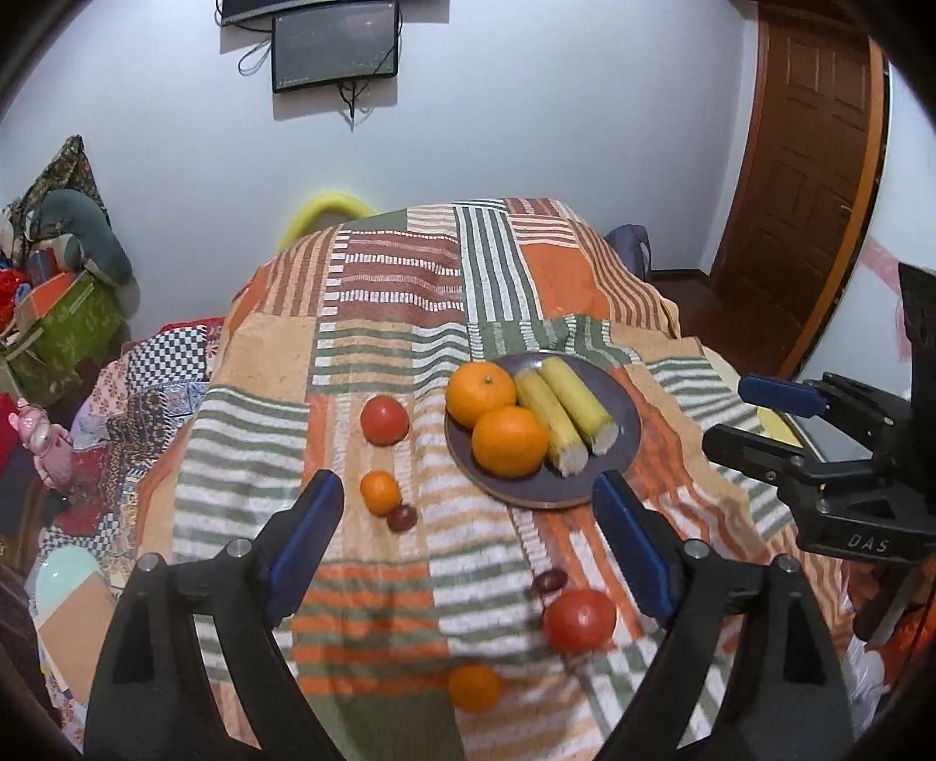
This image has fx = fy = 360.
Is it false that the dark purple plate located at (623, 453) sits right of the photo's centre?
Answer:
no
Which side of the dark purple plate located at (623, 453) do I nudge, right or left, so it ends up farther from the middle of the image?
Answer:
left
